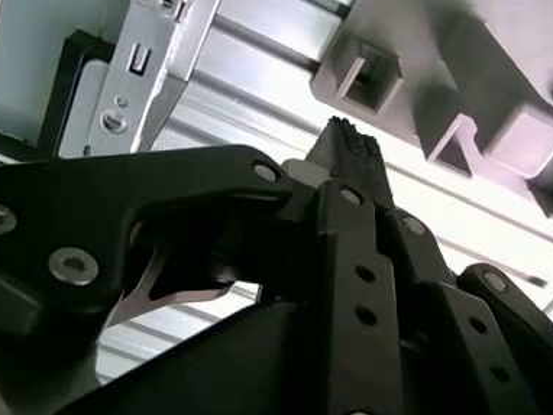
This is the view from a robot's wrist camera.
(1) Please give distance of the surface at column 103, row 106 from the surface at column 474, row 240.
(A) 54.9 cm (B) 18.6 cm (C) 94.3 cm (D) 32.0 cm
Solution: D
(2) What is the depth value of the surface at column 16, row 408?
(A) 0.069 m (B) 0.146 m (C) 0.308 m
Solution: A
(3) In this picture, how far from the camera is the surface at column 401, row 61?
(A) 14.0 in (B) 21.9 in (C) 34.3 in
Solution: A
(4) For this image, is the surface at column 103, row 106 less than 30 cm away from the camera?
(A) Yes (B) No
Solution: A
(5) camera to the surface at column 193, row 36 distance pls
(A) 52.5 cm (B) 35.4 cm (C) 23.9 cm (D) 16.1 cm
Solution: B
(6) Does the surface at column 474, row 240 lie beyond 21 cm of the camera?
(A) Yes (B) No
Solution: A
